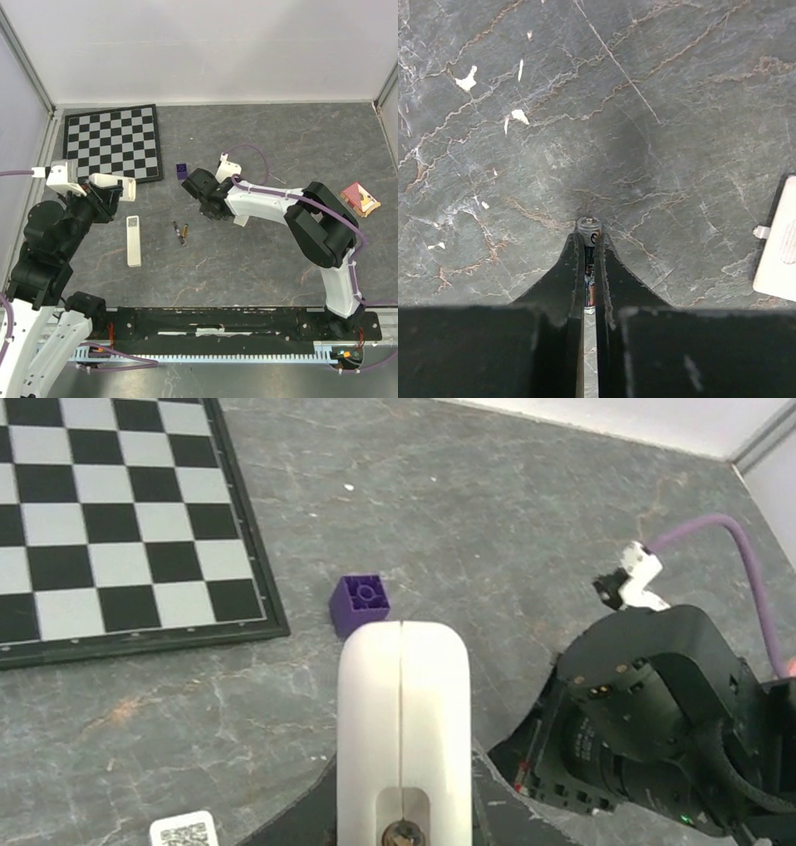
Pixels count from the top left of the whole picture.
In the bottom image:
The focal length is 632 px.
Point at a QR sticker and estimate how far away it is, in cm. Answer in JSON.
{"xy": [183, 836], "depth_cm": 36.3}
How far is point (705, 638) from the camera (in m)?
0.278
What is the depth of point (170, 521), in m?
0.460
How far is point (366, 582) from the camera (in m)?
0.485
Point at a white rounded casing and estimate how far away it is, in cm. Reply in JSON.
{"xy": [406, 687], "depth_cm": 8.1}
